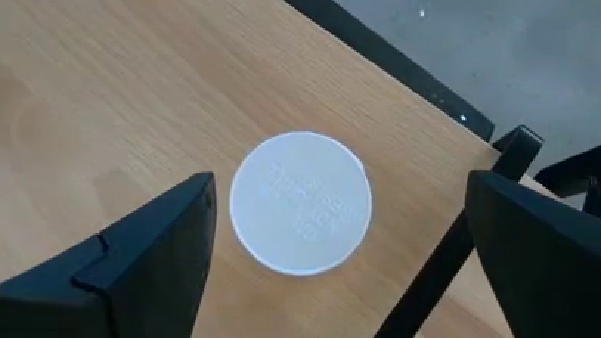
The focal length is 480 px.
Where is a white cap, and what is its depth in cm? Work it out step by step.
Location: (301, 197)
Edge pixels: (301, 132), (301, 275)
Span in pixels = 275 - 132 = 143 px
True span ≈ 4.4 cm
Depth = focal length · true span / span in pixels = 480 · 4.4 / 143 = 14.8 cm
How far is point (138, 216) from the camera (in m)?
0.082
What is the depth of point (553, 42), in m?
1.344
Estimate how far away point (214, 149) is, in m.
0.224
